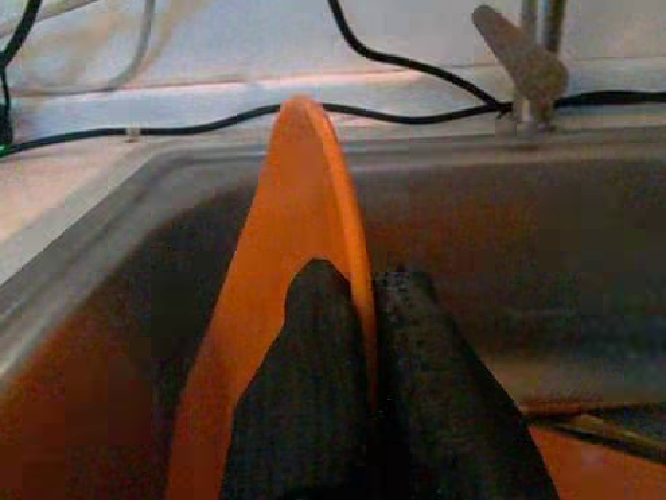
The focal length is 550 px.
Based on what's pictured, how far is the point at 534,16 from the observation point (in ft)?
1.139

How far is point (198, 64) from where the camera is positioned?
0.421 metres

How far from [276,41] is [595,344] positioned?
1.067 feet

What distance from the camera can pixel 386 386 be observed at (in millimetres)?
72

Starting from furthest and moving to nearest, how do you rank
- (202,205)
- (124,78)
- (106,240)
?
(124,78) → (202,205) → (106,240)

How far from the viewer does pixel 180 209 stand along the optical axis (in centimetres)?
30.4

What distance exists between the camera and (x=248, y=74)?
42.4cm

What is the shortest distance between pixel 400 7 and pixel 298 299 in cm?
37.1

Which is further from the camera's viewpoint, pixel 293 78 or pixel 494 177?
pixel 293 78

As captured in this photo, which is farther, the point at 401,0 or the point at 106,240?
the point at 401,0

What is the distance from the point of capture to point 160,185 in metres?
0.328

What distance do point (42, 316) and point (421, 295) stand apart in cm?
17.2

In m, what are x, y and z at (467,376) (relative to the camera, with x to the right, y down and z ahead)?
(0.016, 0.015, 0.066)

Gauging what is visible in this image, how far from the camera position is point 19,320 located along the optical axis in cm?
19.8

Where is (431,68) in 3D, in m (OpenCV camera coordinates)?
(0.068, -0.126, 0.375)

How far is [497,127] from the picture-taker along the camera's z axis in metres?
0.387

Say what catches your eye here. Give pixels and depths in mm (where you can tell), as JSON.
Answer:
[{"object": "orange plate", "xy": [298, 237]}, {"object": "tap", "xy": [538, 22], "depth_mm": 347}]

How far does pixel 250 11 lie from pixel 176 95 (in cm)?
8.6
